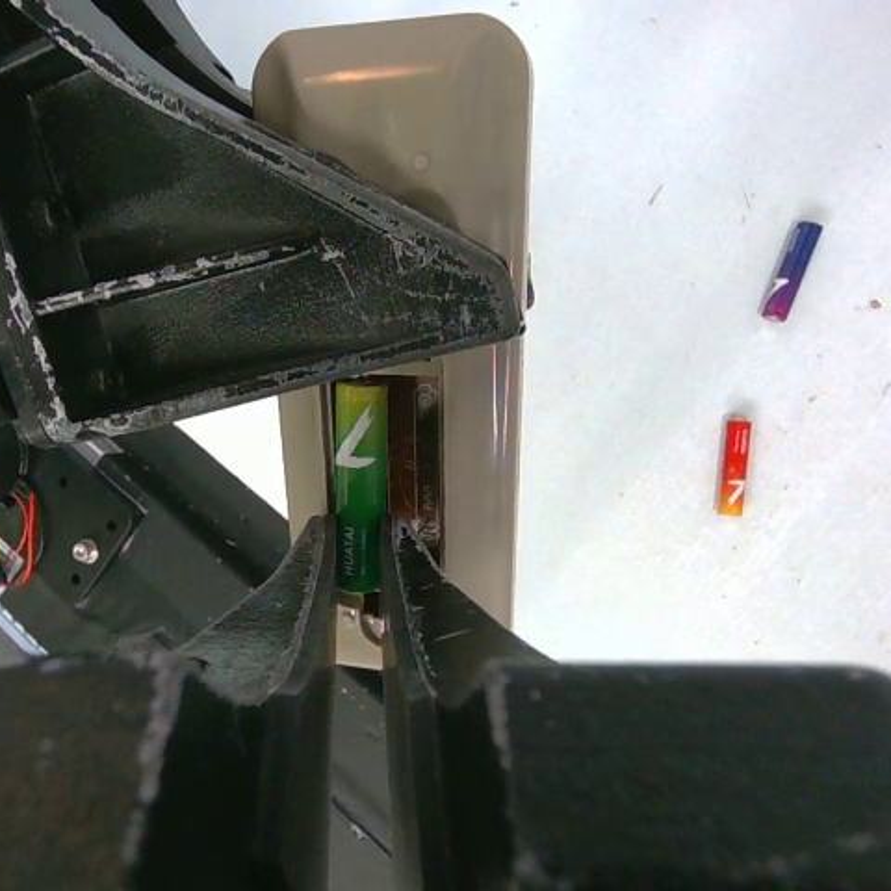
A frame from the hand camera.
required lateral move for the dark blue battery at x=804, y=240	Right.
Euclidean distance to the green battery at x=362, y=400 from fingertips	1.1 inches.
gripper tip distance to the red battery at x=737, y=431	9.5 inches.
